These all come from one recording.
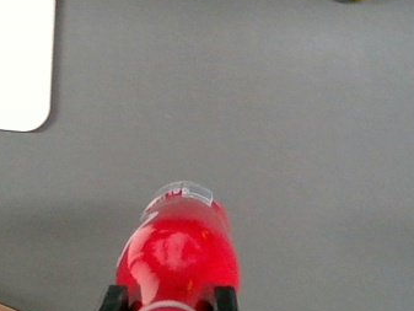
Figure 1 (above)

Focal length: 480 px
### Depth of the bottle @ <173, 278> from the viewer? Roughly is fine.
15 cm

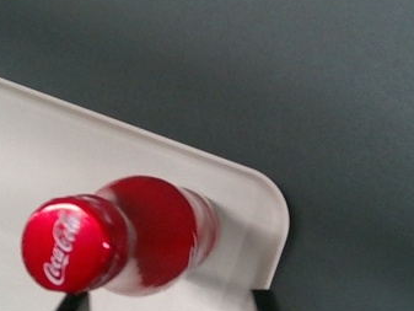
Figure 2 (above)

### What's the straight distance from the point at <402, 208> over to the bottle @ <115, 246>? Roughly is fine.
23 cm

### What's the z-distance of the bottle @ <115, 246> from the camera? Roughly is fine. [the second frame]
14 cm

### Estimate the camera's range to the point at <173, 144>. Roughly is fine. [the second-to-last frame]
62 cm

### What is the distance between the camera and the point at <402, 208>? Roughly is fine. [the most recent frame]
31 cm

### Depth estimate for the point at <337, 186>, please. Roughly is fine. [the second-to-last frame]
63 cm

